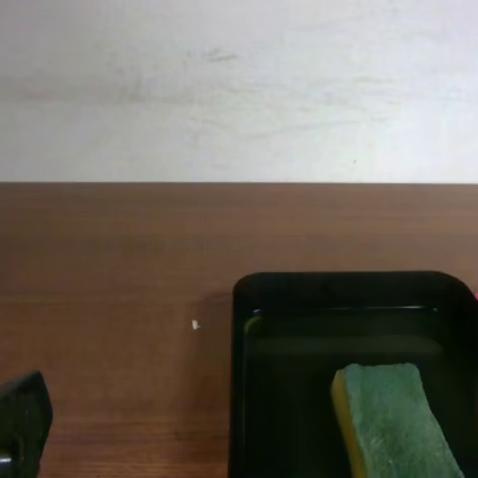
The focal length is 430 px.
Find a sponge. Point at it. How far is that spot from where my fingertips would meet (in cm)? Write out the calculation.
Where the fingertips would meet: at (260, 392), depth ≈ 9.5 cm
Sponge: at (396, 418), depth ≈ 25.0 cm
Ahead = object depth - fingertip depth = 25.0 - 9.5 = 15.5 cm
Right of the fingertips ≈ 7.8 cm
Down from the fingertips ≈ 7.1 cm
Straight-line distance = √(ahead² + right² + down²) = √(15.5² + 7.8² + 7.1²) = 18.7 cm
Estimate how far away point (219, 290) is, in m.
0.407
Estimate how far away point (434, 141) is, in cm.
60.6
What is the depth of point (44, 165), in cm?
60.8
